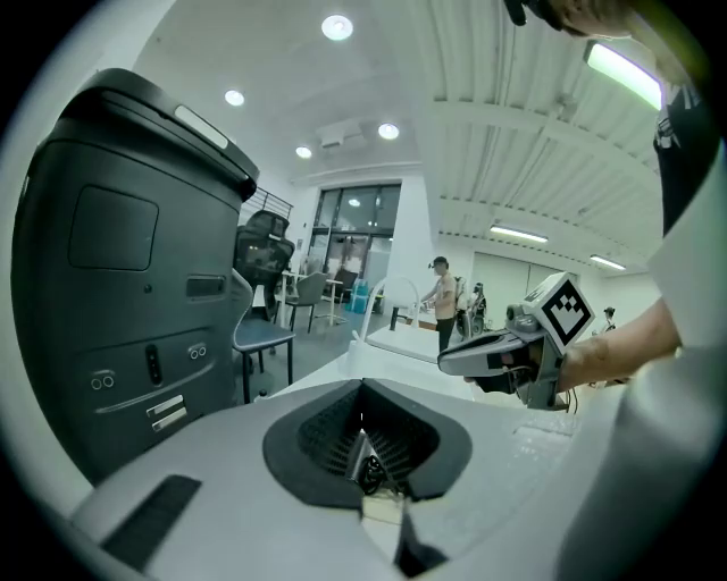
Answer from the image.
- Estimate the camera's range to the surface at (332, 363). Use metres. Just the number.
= 0.528
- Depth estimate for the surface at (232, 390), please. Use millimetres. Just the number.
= 436
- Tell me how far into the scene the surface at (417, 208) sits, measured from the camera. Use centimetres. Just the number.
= 460.0
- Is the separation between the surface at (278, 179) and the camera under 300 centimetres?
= Nope.
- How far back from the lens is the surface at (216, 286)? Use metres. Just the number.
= 0.360
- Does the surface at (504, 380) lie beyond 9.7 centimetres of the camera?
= Yep.
